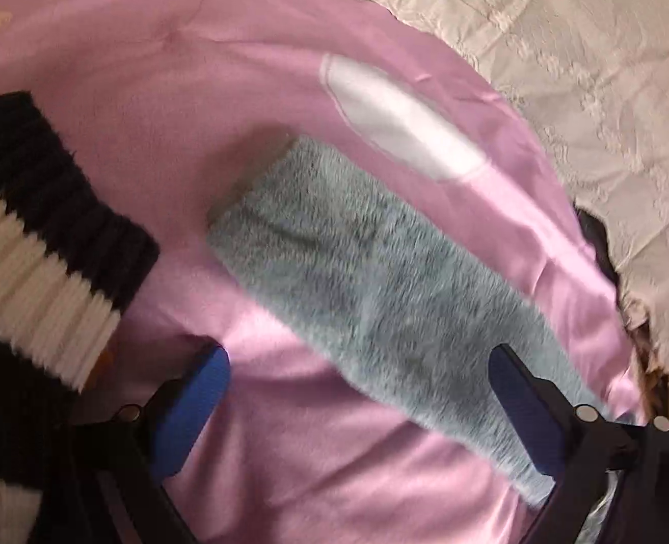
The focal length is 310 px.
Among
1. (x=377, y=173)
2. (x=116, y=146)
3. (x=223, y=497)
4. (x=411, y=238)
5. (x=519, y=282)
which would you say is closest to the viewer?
(x=223, y=497)

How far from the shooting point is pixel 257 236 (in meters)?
0.117

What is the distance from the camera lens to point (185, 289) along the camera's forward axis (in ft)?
0.346

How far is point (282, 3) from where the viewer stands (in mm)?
218

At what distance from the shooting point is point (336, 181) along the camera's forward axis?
0.146 metres

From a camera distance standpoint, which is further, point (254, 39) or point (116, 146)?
point (254, 39)

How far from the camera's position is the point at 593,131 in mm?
364

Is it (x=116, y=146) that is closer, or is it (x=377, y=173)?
(x=116, y=146)

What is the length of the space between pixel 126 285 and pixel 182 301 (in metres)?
0.037

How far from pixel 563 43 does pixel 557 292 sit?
1.427 feet

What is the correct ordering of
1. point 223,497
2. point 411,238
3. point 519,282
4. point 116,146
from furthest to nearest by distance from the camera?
point 519,282
point 411,238
point 116,146
point 223,497

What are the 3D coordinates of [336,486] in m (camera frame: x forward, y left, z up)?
(0.099, 0.001, -0.082)

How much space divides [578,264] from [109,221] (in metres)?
0.446

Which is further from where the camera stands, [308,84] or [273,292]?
[308,84]

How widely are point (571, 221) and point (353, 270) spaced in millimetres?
407

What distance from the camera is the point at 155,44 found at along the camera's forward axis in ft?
0.435

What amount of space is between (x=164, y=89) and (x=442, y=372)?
0.652ft

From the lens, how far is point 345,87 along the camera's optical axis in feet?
0.642

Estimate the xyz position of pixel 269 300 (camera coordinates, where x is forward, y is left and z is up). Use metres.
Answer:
(0.112, 0.024, -0.010)

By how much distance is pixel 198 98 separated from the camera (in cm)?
13.5

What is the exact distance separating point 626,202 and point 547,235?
329 mm

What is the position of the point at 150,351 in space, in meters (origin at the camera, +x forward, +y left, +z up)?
(0.094, 0.065, -0.028)

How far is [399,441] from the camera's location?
0.118 metres
